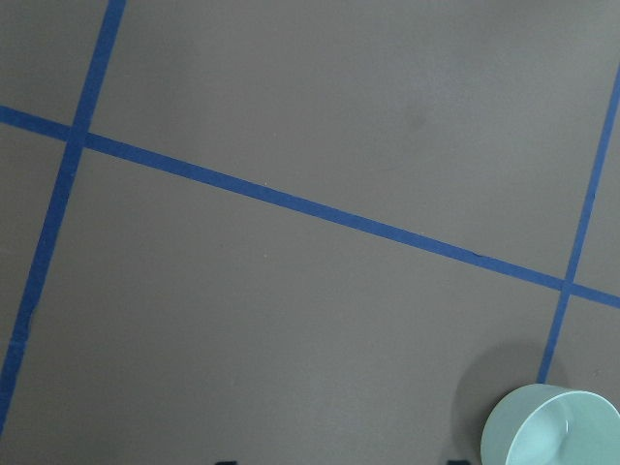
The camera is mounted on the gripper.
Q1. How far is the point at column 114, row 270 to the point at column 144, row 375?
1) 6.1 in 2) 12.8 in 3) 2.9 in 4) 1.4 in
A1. 3

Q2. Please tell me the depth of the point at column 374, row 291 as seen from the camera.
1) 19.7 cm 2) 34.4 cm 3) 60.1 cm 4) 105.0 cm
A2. 2

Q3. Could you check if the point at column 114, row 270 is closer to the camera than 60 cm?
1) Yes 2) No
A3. 1

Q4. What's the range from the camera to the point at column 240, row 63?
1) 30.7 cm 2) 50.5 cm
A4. 1

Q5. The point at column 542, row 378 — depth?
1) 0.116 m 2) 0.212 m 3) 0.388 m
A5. 3

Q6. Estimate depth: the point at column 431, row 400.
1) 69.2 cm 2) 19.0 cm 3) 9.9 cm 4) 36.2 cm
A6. 4

